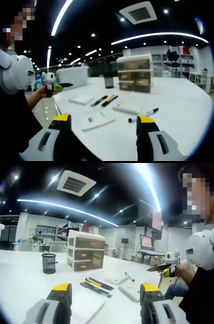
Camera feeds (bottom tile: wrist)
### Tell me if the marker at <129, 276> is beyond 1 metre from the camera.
No

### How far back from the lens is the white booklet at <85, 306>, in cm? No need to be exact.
14 centimetres, roughly.

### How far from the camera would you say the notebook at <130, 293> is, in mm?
Maybe 227 millimetres.

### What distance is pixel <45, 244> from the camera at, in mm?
It's about 2006 millimetres away.

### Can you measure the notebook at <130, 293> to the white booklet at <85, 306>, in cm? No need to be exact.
Roughly 17 centimetres.

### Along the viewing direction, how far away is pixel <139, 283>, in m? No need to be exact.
0.33 metres from the camera.

